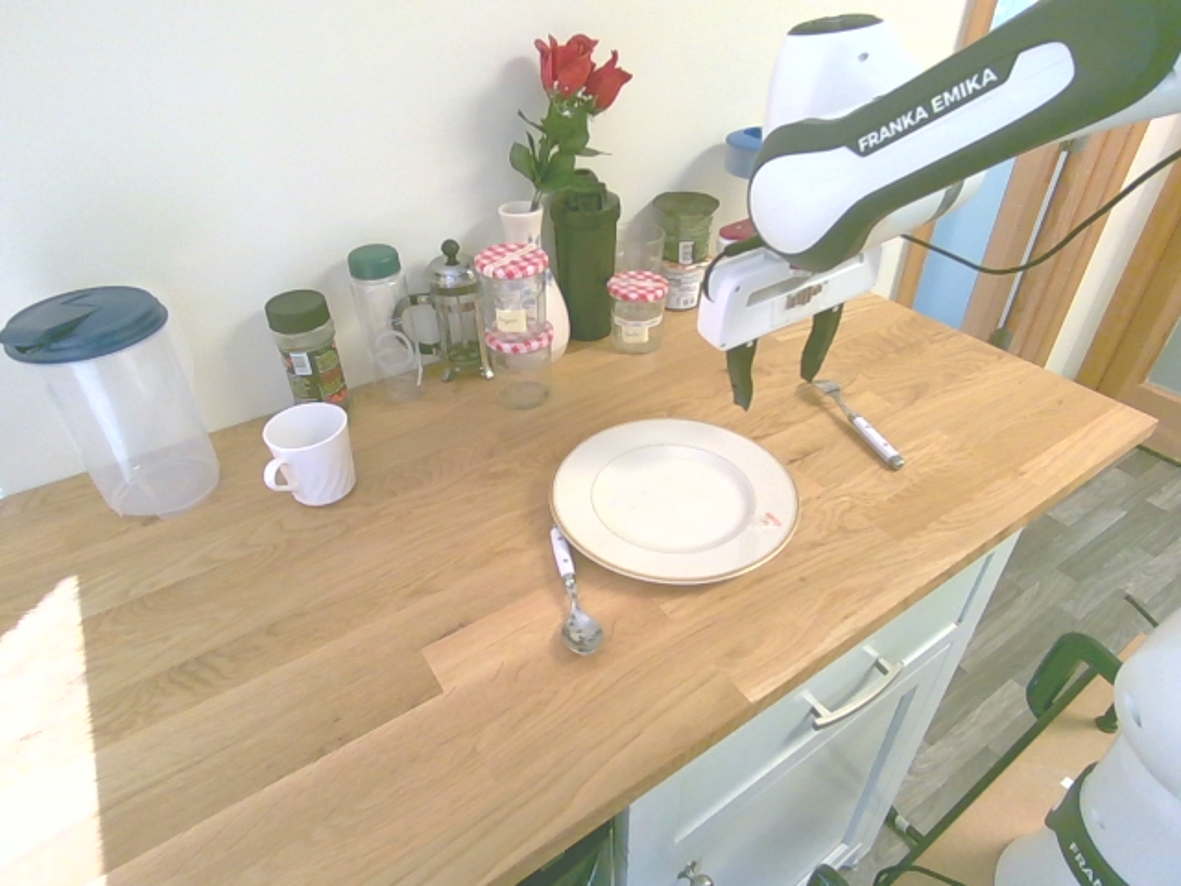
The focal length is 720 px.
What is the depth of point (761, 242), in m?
0.62
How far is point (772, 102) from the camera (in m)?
0.56
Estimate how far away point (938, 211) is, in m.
0.51
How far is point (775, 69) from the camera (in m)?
0.55
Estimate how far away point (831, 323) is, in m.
0.73
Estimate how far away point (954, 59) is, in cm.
37.4
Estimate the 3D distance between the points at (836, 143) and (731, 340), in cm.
23.8
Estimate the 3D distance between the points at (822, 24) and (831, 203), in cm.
16.7
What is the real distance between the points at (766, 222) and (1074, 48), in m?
0.19
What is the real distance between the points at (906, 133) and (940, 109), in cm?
2.1
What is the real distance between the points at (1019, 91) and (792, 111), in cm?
21.3
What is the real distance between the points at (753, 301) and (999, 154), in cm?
27.7
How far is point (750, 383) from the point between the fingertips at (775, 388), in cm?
5.9
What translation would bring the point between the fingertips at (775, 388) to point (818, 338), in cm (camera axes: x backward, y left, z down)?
2.8, -3.6, -4.9
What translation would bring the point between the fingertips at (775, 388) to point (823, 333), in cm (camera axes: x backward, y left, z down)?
3.5, -3.9, -5.3
